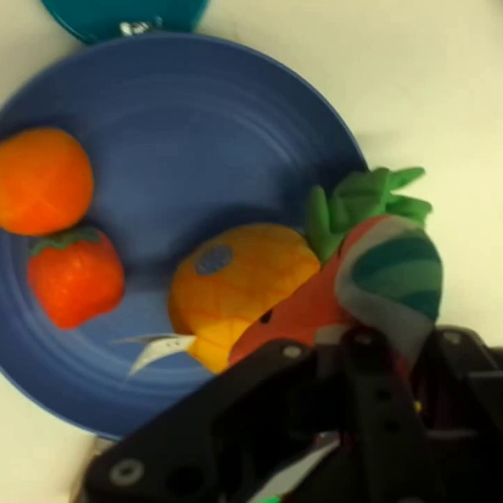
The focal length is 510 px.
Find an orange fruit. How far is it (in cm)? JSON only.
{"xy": [37, 182], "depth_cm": 25.7}
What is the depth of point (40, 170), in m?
0.258
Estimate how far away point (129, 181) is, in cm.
31.5
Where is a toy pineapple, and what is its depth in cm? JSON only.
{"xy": [236, 272], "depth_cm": 26.8}
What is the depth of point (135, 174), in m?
0.315
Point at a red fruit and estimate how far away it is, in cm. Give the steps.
Position in the image: (76, 283)
Edges: (62, 248), (94, 316)
Size in pixels = sqrt((94 - 62)^2 + (316 - 248)^2) = 75 px
Real size: about 4.4 cm
Distance from the camera = focal length * real size / size in pixels = 510 * 4.4 / 75 = 29.9 cm
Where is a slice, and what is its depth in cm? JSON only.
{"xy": [402, 268], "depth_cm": 13.9}
